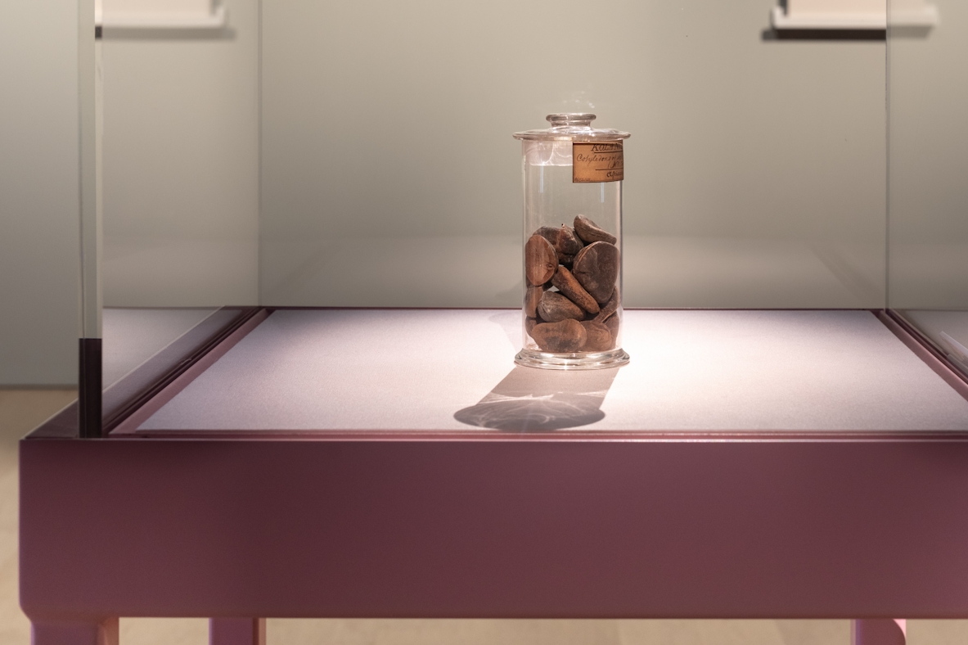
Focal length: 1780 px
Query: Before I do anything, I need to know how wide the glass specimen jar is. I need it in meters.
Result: About 0.08 m.
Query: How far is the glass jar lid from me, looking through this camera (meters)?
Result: About 1.44 m.
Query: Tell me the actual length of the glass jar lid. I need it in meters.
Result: About 0.09 m.
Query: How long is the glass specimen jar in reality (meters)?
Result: About 0.20 m.
